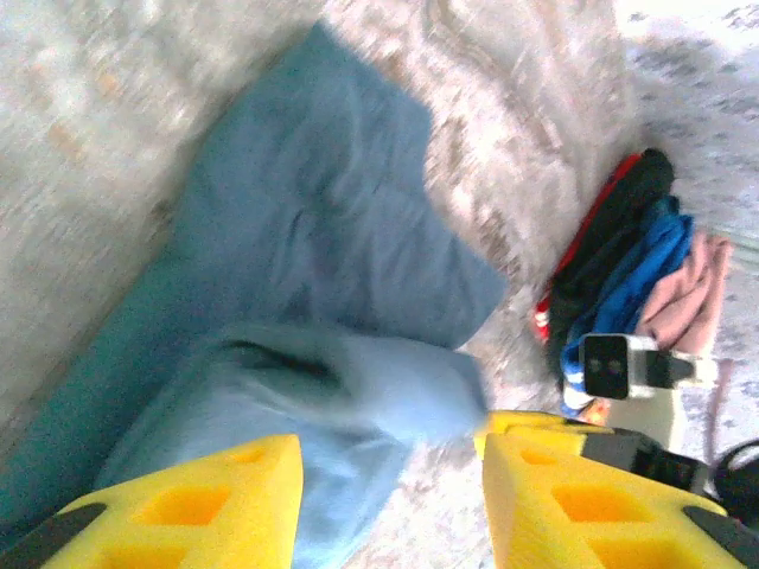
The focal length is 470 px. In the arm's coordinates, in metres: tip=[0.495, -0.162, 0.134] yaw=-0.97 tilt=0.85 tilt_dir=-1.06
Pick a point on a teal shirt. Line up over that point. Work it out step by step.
Teal shirt: pixel (308, 237)
Spot straight below the gripper: (148, 283)
Offset right in the picture ≈ 0.065 m
Offset up in the picture ≈ -0.003 m
Picture right, in the arm's axes = (cos(yaw), sin(yaw)) = (cos(-0.97), sin(-0.97)) = (0.565, -0.825)
Picture up, in the arm's axes = (-sin(yaw), cos(yaw)) = (0.825, 0.565)
Move = offset right × picture right + offset up × picture up = 0.065 × (0.565, -0.825) + (-0.003) × (0.825, 0.565) = (0.034, -0.055) m
Goal = tip + move = (0.495, -0.162) + (0.034, -0.055) = (0.529, -0.217) m
Length of the move = √(0.034² + (-0.055)²) = 0.065 m
Lined up before the move (within 0.02 m)? 0.065 ≥ 0.02, so no
